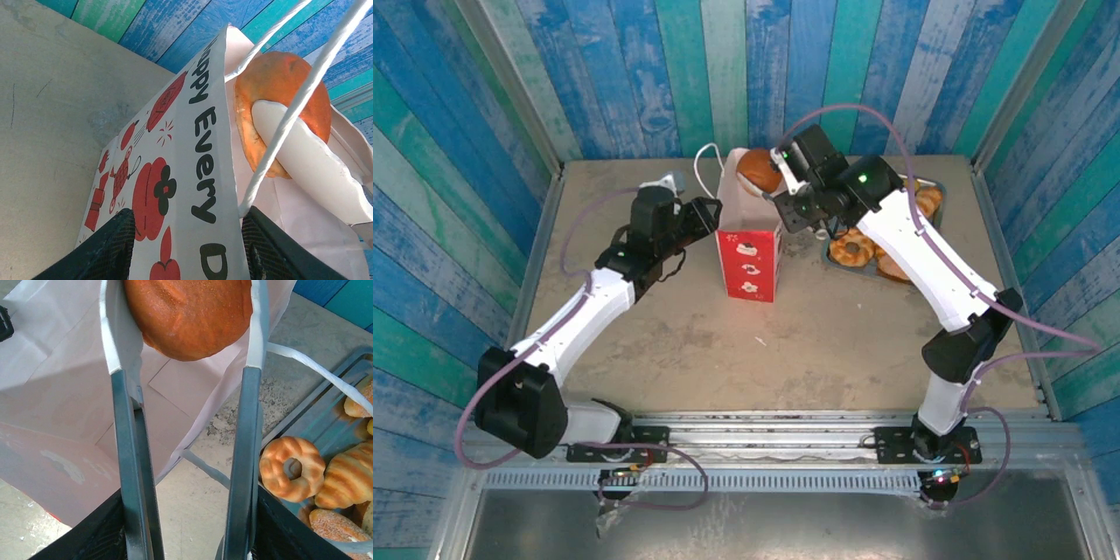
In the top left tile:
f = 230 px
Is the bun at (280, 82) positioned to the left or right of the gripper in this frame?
right
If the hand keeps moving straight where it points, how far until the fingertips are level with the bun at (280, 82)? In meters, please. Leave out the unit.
0.08
